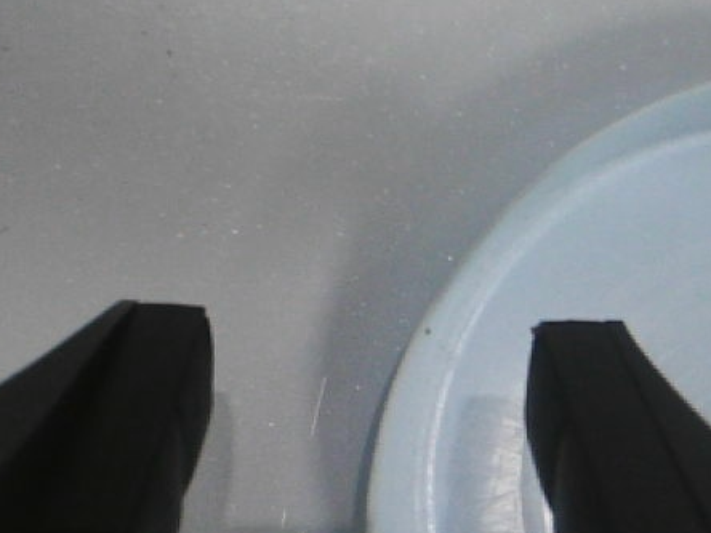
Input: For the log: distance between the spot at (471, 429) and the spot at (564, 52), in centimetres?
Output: Roughly 8.5 cm in a straight line.
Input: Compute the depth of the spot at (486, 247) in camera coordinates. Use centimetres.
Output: It's roughly 17.0 cm from the lens.
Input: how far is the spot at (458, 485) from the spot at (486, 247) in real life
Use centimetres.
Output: About 5.3 cm.
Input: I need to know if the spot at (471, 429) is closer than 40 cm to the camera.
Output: Yes.
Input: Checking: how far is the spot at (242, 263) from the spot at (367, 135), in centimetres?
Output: About 3.8 cm.
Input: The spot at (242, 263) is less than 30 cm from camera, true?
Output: Yes.
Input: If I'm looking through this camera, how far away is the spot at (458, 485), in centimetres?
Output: 17.8 cm.
